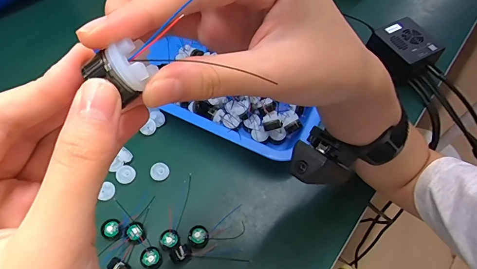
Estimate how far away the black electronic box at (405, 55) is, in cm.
48.8
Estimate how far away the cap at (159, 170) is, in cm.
38.6
